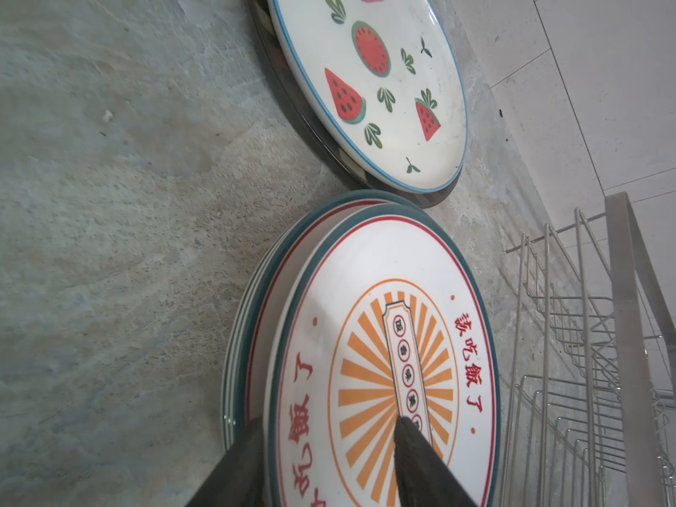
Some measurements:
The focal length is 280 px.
distance camera to the point at (x=153, y=255): 4.8 inches
relative depth the point at (x=139, y=53) wrt the point at (x=31, y=264): 1.5 inches
sensor-to-point at (x=456, y=204) distance: 12.1 inches
viewer distance to the point at (x=650, y=71): 15.4 inches
depth reading for the point at (x=40, y=173): 4.1 inches
the point at (x=377, y=23) depth (from camera): 9.3 inches
Distance (the point at (x=650, y=71), the point at (x=153, y=255)): 23.4 inches
